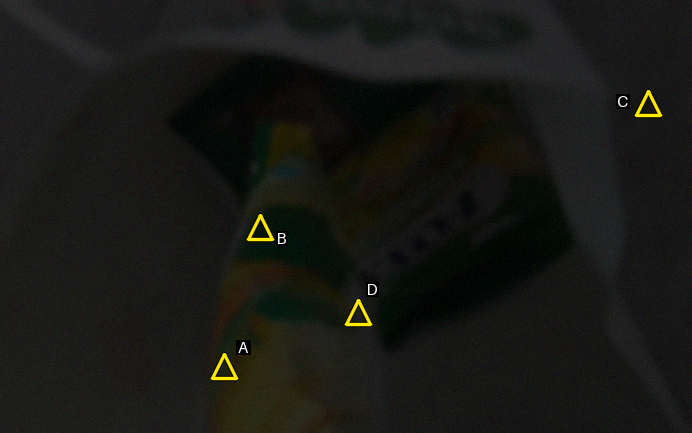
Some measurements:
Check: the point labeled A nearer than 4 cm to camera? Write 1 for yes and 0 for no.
0

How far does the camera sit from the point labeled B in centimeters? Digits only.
10.7

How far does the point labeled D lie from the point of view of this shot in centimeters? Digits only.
9.5

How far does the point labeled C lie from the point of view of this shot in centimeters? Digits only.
31.4

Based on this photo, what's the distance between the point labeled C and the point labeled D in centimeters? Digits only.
27.8

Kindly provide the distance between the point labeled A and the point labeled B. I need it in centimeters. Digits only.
3.1

